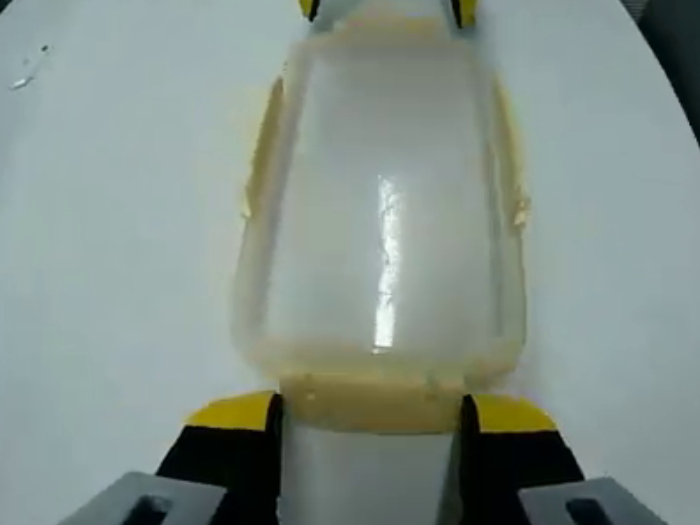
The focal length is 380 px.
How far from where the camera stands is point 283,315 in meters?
0.144

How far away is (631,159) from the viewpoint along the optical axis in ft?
0.479

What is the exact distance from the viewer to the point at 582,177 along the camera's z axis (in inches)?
5.77

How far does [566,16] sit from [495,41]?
75 mm

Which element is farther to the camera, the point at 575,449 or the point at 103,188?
the point at 103,188

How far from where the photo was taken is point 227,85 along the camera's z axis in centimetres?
19.0

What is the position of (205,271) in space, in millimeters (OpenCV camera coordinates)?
(-62, 5, 154)

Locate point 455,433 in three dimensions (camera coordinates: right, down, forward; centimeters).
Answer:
(3.7, 6.3, 12.2)

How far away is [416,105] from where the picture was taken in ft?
0.551

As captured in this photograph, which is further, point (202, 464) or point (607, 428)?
point (607, 428)

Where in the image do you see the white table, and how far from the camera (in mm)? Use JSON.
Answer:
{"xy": [78, 228], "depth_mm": 172}

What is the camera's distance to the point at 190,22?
0.729ft

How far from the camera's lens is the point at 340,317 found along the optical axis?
0.141 meters

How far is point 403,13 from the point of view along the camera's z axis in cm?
19.5

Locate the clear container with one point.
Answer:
(382, 220)

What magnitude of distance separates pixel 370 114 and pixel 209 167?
0.273 feet

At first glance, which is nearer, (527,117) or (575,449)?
(575,449)

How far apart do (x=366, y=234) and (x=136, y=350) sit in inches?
4.55

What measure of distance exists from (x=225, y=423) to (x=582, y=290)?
0.137 metres
